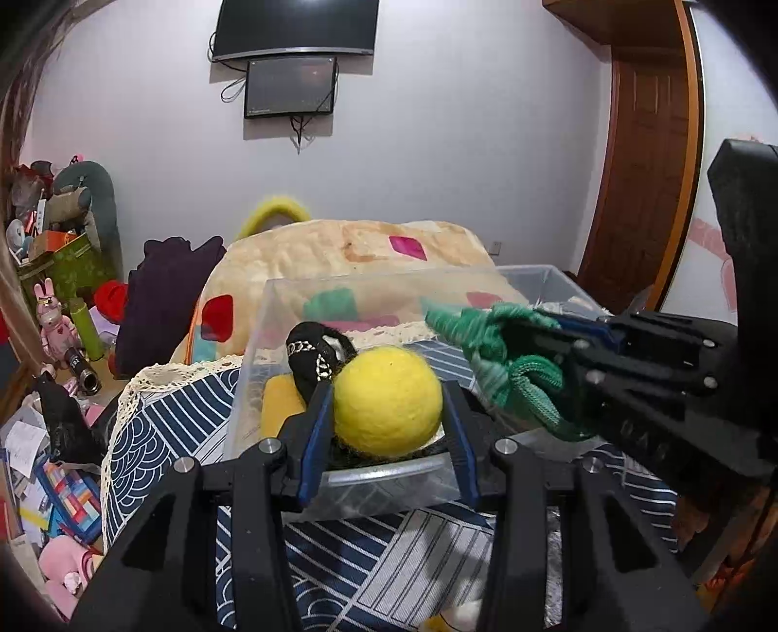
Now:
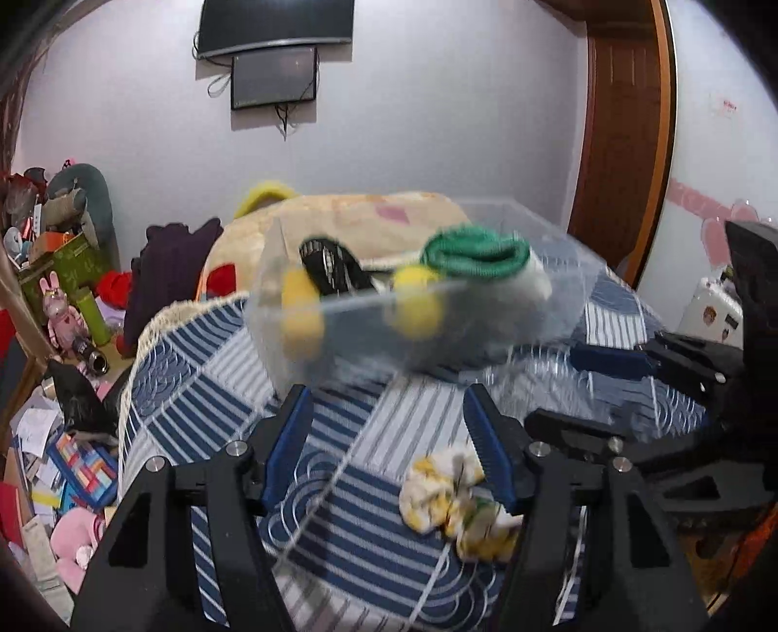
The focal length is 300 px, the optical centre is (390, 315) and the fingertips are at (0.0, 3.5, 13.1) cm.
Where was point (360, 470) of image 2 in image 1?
[367, 613]
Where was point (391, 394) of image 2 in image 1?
[405, 534]
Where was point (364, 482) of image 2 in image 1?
[369, 628]
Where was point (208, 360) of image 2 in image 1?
[191, 453]
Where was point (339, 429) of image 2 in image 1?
[343, 568]
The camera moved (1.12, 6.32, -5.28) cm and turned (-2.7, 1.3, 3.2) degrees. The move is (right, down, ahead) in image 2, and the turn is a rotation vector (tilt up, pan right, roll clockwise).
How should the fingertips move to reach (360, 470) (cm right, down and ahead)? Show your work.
Match in image 1: (367, 613)
Lens distortion: too large to triangulate
Estimated depth ≈ 15.5 cm
Right of the camera ≈ -1.7 cm
Down from the camera ≈ 9.0 cm
From the fingertips = (right, down, depth) − fingertips = (-1.7, 9.0, 15.5) − (0.0, 3.5, 13.1) = (-1.7, 5.5, 2.4) cm
Between the fingers? no
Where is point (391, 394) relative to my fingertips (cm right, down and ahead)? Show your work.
Match in image 1: (405, 534)
Lens distortion: too large to triangulate
Estimated depth ≈ 19.6 cm
Right of the camera = (x − centre x) × depth ÷ focal length = (391 − 390) × 19.6 ÷ 300 = 0.1 cm
Down from the camera = (y − centre y) × depth ÷ focal length = (394 − 315) × 19.6 ÷ 300 = 5.2 cm
From the fingertips = (right, down, depth) − fingertips = (0.1, 5.2, 19.6) − (0.0, 3.5, 13.1) = (0.1, 1.7, 6.5) cm
Between the fingers? no
